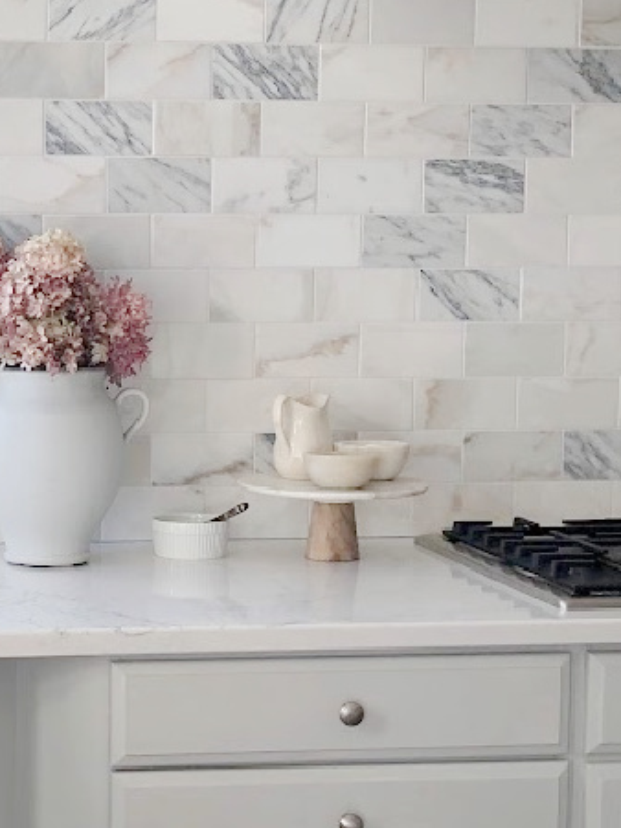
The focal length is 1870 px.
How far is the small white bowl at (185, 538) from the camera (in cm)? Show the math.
Opposite edges: (151, 538), (227, 538)
True span ~ 10.4 cm
Apparent span = 227 - 151 = 76 px
Distance = focal length * true span / apparent span = 1870 * 10.4 / 76 = 255.9 cm
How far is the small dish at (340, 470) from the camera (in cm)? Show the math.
Opposite edges: (305, 468), (374, 468)
True span ~ 9.5 cm
Apparent span = 374 - 305 = 69 px
Distance = focal length * true span / apparent span = 1870 * 9.5 / 69 = 257.5 cm
